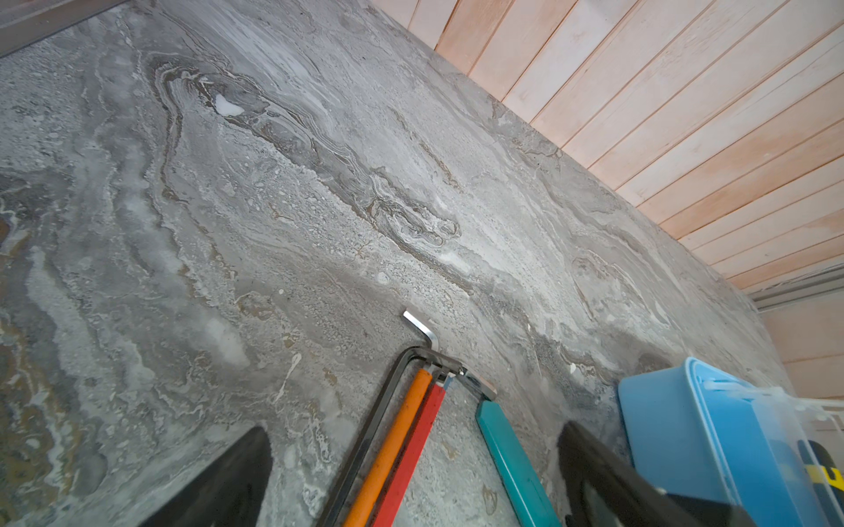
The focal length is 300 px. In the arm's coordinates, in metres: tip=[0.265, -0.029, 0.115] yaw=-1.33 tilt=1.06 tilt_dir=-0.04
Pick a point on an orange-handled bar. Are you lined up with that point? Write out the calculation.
Orange-handled bar: pixel (388, 451)
Where the gripper would land, going straight down: (331, 449)
Gap right in the image ≈ 0.033 m
Gap up in the image ≈ -0.002 m
Image right, in the arm's axes = (cos(yaw), sin(yaw)) = (cos(-1.33), sin(-1.33)) = (0.238, -0.971)
Image up, in the arm's axes = (-sin(yaw), cos(yaw)) = (0.971, 0.238)
Move = gap right × image right + gap up × image up = 0.033 × (0.238, -0.971) + (-0.002) × (0.971, 0.238) = (0.006, -0.033) m
Goal = tip + move = (0.265, -0.029) + (0.006, -0.033) = (0.271, -0.062) m
Distance to move = √(0.006² + (-0.033)²) = 0.034 m
Lined up (within 0.02 m)? 0.034 ≥ 0.02, so no
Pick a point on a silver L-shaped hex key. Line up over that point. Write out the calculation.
Silver L-shaped hex key: pixel (422, 326)
Where the gripper would land, going straight down: (331, 449)
Gap right in the image ≈ 0.059 m
Gap up in the image ≈ 0.078 m
Image right, in the arm's axes = (cos(yaw), sin(yaw)) = (cos(-1.33), sin(-1.33)) = (0.238, -0.971)
Image up, in the arm's axes = (-sin(yaw), cos(yaw)) = (0.971, 0.238)
Move = gap right × image right + gap up × image up = 0.059 × (0.238, -0.971) + 0.078 × (0.971, 0.238) = (0.090, -0.039) m
Goal = tip + move = (0.265, -0.029) + (0.090, -0.039) = (0.355, -0.068) m
Distance to move = √(0.090² + (-0.039)²) = 0.098 m
Lined up already (within 0.02 m)? 0.098 ≥ 0.02, so no
